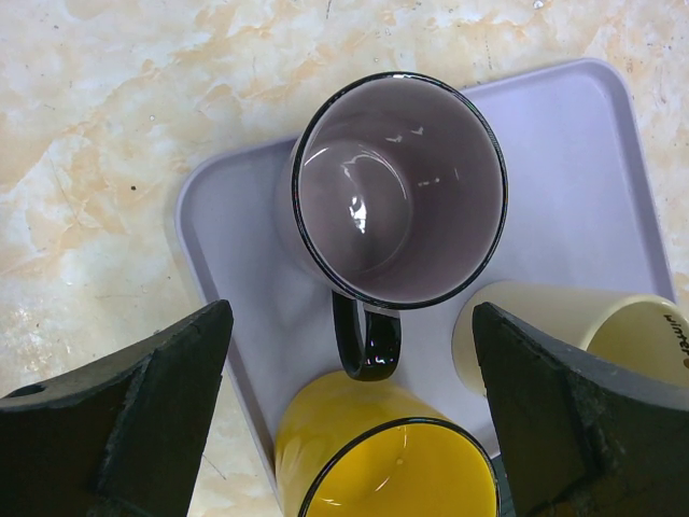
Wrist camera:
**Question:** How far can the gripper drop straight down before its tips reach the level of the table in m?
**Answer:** 0.09

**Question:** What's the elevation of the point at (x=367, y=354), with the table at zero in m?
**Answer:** 0.07

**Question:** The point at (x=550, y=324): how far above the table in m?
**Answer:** 0.07

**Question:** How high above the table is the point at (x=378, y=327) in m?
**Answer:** 0.08

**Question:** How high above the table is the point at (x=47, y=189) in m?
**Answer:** 0.00

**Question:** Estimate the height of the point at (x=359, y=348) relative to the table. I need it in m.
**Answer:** 0.07

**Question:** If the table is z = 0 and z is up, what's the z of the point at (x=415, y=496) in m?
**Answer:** 0.04

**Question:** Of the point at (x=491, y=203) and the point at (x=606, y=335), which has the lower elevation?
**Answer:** point at (x=606, y=335)

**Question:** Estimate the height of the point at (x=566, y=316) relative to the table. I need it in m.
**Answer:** 0.07

